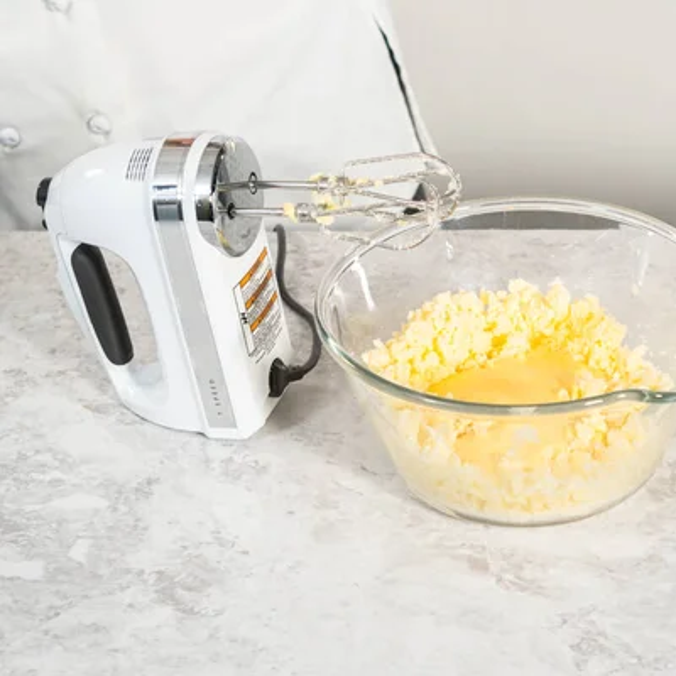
Does the mixer beater at (362, 195) measure wider than 2.3 cm across?

yes

Estimate how far from the lens the white hand mixer at (207, 264) is. Answer in cm. Roughly is fine.

Depth: 99 cm.

I'd like the real length of the warning label on mixer at (259, 306), please. Answer in cm. Roughly is fine.

About 7 cm, I think.

